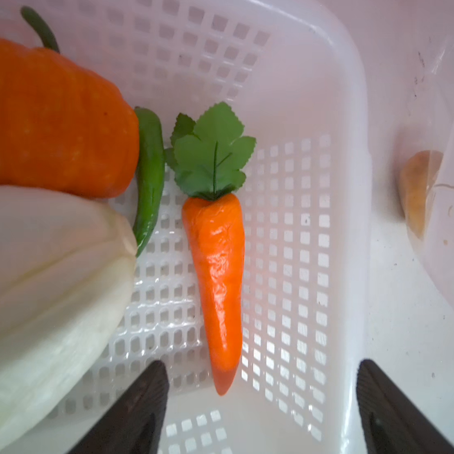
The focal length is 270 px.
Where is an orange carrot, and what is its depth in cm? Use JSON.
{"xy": [211, 219], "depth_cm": 17.6}
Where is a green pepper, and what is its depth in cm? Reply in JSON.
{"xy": [151, 144], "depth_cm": 16.9}
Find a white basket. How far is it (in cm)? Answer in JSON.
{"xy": [190, 44], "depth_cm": 13.6}
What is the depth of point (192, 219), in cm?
17.9
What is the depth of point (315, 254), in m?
0.16
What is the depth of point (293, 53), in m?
0.14
